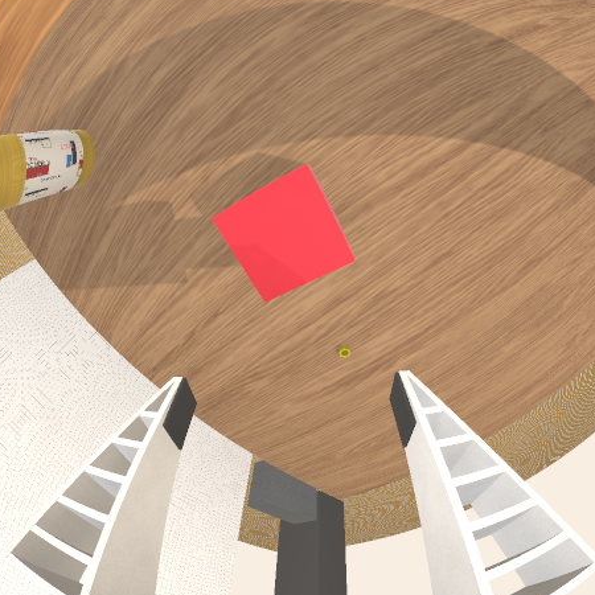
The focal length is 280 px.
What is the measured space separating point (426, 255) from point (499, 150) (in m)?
0.109

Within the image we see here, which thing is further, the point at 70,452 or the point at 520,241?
the point at 70,452

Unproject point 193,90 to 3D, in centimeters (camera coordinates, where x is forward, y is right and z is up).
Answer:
(15.3, -7.7, 15.0)

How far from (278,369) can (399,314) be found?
0.125 meters

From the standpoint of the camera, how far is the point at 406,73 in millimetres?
138

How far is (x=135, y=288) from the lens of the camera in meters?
0.231

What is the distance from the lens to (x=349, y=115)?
158 mm

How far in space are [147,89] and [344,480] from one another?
53.1cm

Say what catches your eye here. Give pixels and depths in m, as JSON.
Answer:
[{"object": "block", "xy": [286, 234], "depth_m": 0.143}, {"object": "bottle", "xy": [45, 176], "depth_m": 0.129}, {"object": "nut", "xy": [344, 348], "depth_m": 0.238}]

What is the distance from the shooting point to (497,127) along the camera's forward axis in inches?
5.69

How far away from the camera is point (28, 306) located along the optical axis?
40.2 cm

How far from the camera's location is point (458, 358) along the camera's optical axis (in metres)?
0.243

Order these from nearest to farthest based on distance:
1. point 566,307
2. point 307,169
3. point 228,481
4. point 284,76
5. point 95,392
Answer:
point 307,169, point 284,76, point 566,307, point 95,392, point 228,481

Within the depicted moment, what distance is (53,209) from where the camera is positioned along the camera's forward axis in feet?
0.643

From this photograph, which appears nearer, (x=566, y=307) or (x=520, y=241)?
(x=520, y=241)

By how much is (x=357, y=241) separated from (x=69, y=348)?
0.614 metres

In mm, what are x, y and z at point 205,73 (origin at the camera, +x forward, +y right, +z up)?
(147, -68, 161)

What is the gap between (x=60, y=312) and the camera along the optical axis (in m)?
0.471
